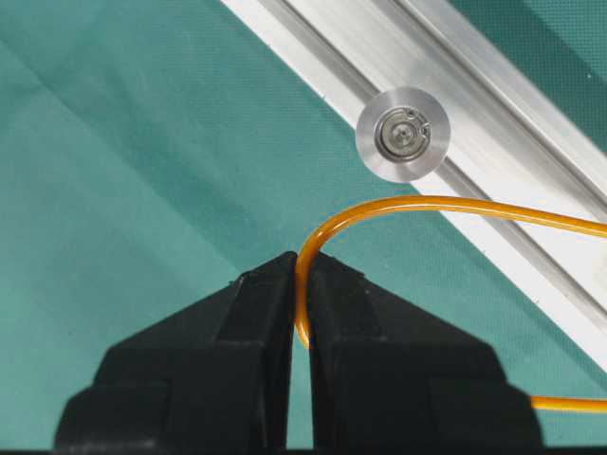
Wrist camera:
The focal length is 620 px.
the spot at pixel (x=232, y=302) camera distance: 0.10 metres.
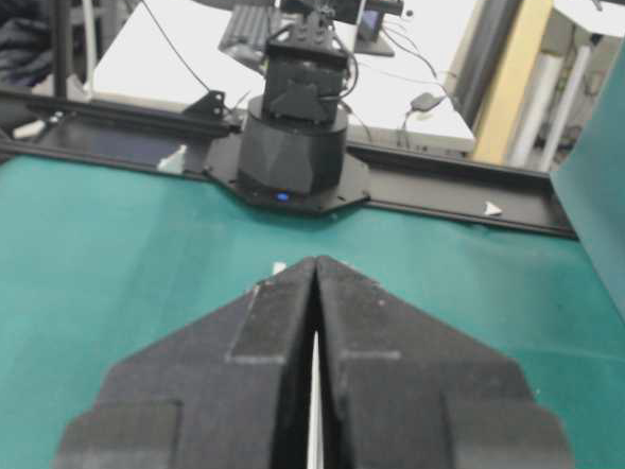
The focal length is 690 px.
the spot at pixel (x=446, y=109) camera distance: 1.20 metres.
